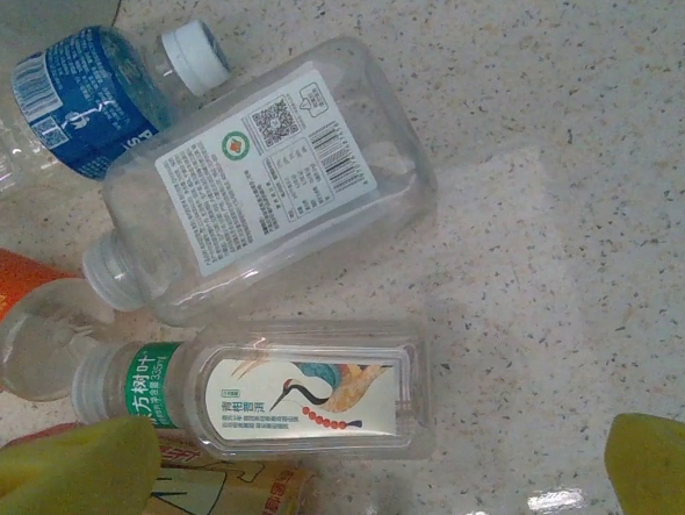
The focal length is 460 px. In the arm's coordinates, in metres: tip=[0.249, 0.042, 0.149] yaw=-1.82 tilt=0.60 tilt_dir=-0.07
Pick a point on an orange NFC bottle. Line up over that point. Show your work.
Orange NFC bottle: at (52, 315)
Spot straight below the gripper: (404, 388)
Error right in the image: about -0.153 m
Error up in the image: about 0.029 m
Image right, in the arm's axes = (cos(yaw), sin(yaw)) = (cos(-1.82), sin(-1.82)) = (-0.247, -0.969)
Image up, in the arm's axes = (-sin(yaw), cos(yaw)) = (0.969, -0.247)
Move = error right * image right + error up * image up = -0.153 * (-0.247, -0.969) + 0.029 * (0.969, -0.247) = (0.066, 0.141) m
Goal = tip + move = (0.249, 0.042) + (0.066, 0.141) = (0.315, 0.183) m
Length of the move = sqrt(0.066^2 + 0.141^2) = 0.156 m
Lined up already (within 0.02 m)? 0.156 >= 0.02, so no
